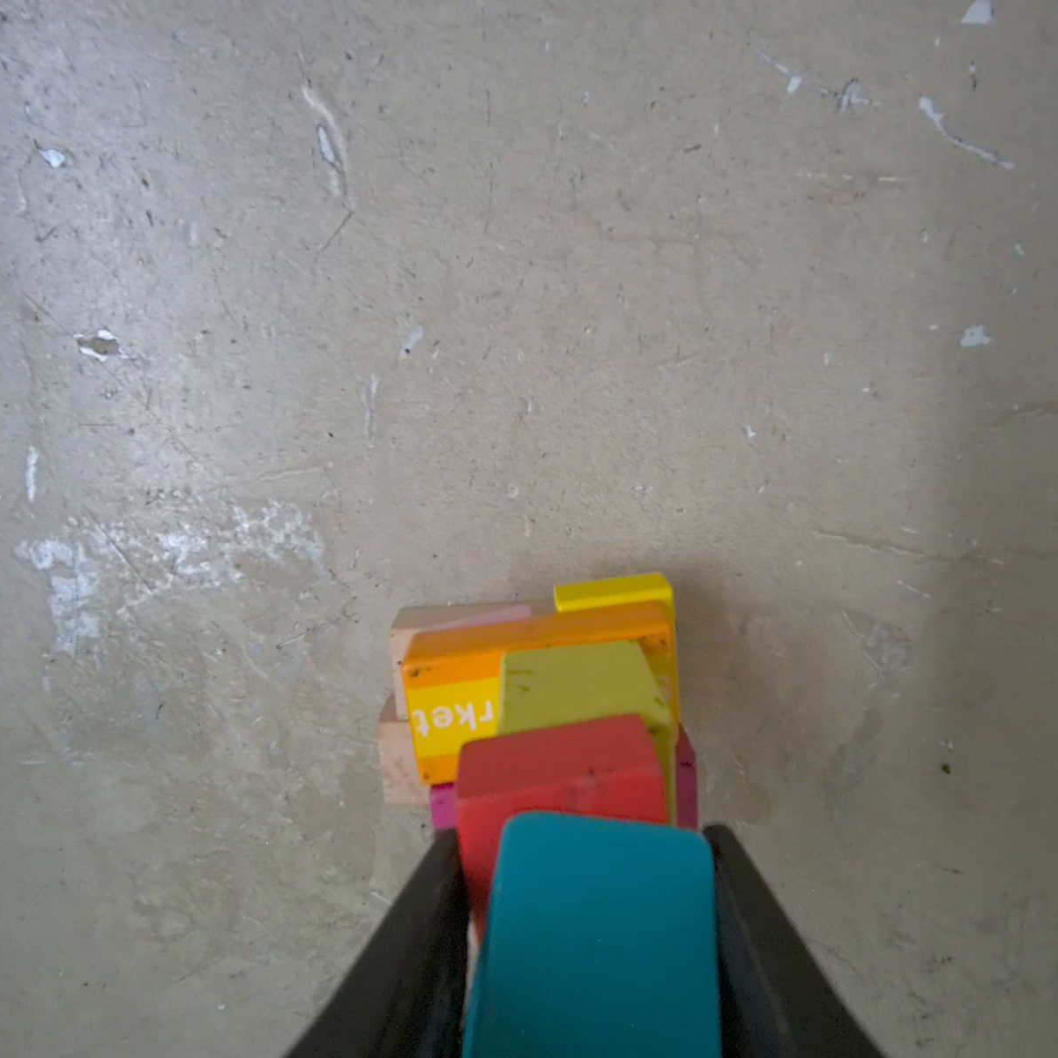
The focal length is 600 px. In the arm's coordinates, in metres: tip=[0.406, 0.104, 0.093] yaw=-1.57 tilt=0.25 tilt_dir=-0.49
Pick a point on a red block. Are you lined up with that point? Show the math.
Red block: pixel (560, 770)
Where the gripper would land: (573, 865)
Gap right in the picture ≈ -0.002 m
Gap up in the picture ≈ 0.020 m
Picture right, in the arm's axes = (cos(yaw), sin(yaw)) = (cos(-1.57), sin(-1.57)) = (0.001, -1.000)
Picture up, in the arm's axes = (-sin(yaw), cos(yaw)) = (1.000, 0.001)
Move = gap right × picture right + gap up × picture up = -0.002 × (0.001, -1.000) + 0.020 × (1.000, 0.001) = (0.020, 0.002) m
New position = tip + move = (0.406, 0.104) + (0.020, 0.002) = (0.426, 0.106) m
Length of the move = √(0.020² + 0.002²) = 0.02010 m
Lined up (within 0.02 m)? 0.02010 ≥ 0.02, so no
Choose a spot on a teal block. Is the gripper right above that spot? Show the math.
Teal block: pixel (595, 935)
Where the gripper would land: (573, 865)
Gap right in the picture ≈ 0.000 m
Gap up in the picture ≈ 0.009 m (measured in the arm's xy plane; from this camera angle, the point appears below the landing spot)
Picture right, in the arm's axes = (cos(yaw), sin(yaw)) = (cos(-1.57), sin(-1.57)) = (0.001, -1.000)
Picture up, in the arm's axes = (-sin(yaw), cos(yaw)) = (1.000, 0.001)
Move = gap right × picture right + gap up × picture up = 0.000 × (0.001, -1.000) + 0.009 × (1.000, 0.001) = (0.009, 0.000) m
New position = tip + move = (0.406, 0.104) + (0.009, 0.000) = (0.415, 0.104) m
Length of the move = √(0.009² + 0.000²) = 0.009 m
Lined up (within 0.02 m)? 0.009 < 0.02, so yes
